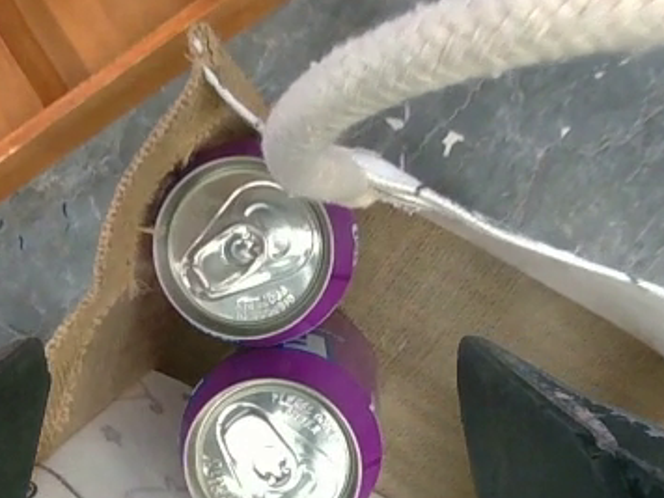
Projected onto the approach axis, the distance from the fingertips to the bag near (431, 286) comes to 4.3 inches.
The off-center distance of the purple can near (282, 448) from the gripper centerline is 0.4 inches to the right.
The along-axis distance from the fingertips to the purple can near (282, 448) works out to 0.5 inches.
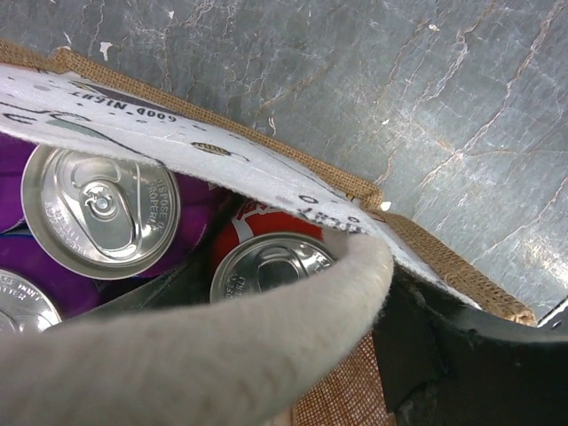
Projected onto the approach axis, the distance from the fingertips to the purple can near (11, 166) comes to 0.3 inches.
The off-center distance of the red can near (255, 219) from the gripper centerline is 0.4 inches to the left.
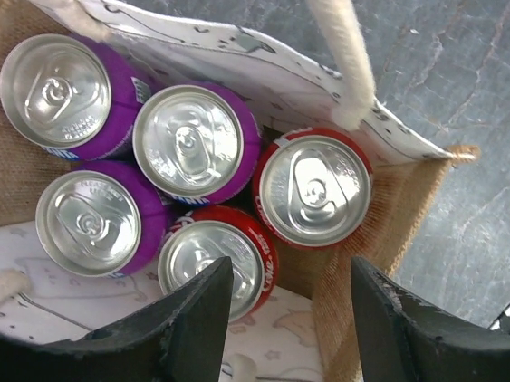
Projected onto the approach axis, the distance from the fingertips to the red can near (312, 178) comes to 1.7 inches.
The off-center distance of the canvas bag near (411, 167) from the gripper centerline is 2.2 inches to the right.
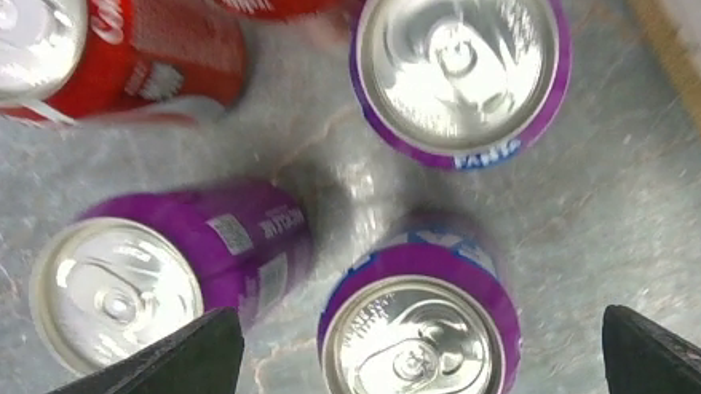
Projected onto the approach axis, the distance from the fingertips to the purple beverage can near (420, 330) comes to 0.5 inches.
